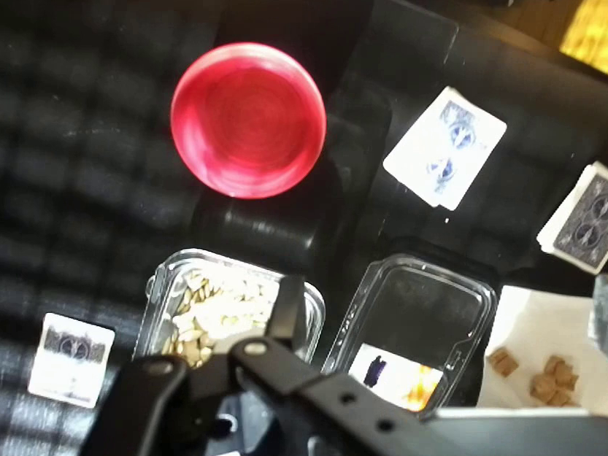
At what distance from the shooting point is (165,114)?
48.3 cm

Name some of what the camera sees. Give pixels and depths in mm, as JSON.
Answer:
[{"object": "lid", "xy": [429, 306], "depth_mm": 518}, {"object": "pink bowl", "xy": [248, 121], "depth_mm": 478}]

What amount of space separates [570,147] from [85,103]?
433 millimetres

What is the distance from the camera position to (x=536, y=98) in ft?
1.52

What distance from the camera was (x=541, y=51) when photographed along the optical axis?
0.46 meters

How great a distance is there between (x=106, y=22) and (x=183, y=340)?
0.28 metres

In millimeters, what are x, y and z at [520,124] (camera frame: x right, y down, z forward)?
(195, -94, 469)

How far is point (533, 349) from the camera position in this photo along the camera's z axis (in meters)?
0.52

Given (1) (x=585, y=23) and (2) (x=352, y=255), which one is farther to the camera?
(1) (x=585, y=23)

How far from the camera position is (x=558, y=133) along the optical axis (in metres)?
0.47

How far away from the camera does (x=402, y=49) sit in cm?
45.8

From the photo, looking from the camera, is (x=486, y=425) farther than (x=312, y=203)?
No

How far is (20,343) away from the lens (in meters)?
0.55

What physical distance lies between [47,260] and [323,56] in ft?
1.04

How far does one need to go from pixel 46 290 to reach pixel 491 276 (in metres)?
0.43

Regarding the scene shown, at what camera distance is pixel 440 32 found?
17.83 inches

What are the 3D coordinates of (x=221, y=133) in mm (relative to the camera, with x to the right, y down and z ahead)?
(-72, -83, 482)

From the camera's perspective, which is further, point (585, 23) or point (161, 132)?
point (585, 23)
